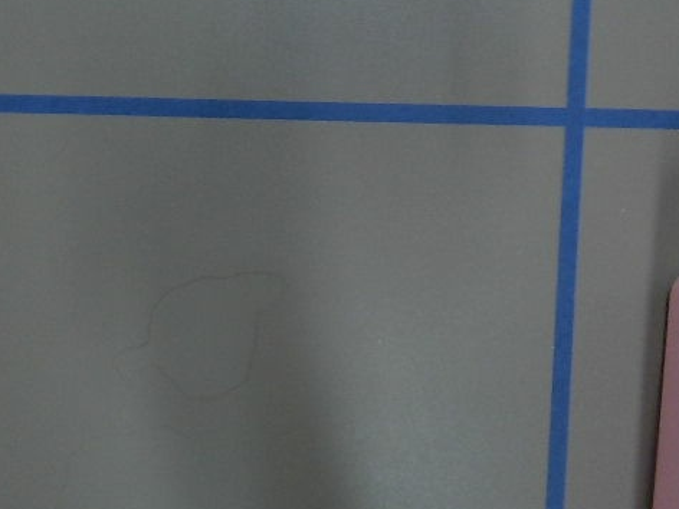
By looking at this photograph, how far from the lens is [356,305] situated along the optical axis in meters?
0.368

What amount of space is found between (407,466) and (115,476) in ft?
0.548

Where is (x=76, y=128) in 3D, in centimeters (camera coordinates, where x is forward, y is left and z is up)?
(37.0, 14.6, 7.0)

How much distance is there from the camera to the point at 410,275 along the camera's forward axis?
1.199ft

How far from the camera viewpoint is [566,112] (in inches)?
14.06

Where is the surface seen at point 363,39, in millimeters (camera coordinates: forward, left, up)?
(360, -13, 116)

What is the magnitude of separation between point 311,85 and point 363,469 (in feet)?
0.705

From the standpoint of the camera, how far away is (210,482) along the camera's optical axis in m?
0.377

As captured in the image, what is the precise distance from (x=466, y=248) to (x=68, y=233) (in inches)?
8.75

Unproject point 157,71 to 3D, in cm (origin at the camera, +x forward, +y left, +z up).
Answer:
(36.6, 10.0, 10.1)

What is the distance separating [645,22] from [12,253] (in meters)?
0.367

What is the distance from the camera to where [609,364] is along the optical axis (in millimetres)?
363

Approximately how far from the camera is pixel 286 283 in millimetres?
369

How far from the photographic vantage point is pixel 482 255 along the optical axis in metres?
0.363

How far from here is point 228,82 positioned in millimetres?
364

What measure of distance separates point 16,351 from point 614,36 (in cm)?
37.2

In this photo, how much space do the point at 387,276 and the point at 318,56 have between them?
12.5 centimetres

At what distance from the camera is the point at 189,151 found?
0.368m
